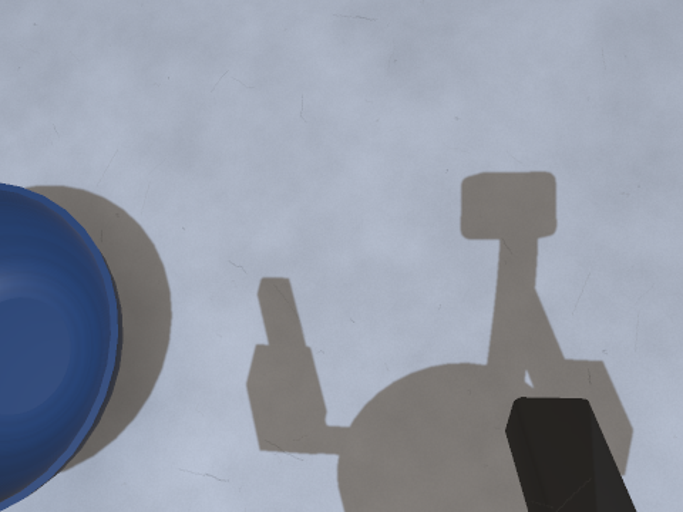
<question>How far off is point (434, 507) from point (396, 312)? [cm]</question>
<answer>~8.2 centimetres</answer>
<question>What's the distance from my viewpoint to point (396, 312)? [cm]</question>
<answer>Close to 29.5 centimetres.</answer>
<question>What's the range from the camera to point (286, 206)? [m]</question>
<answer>Its depth is about 0.311 metres.</answer>
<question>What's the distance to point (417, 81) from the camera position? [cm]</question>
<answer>32.1 centimetres, roughly.</answer>
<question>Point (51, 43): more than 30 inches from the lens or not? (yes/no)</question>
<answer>No.</answer>
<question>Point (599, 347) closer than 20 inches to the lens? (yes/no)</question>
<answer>Yes.</answer>
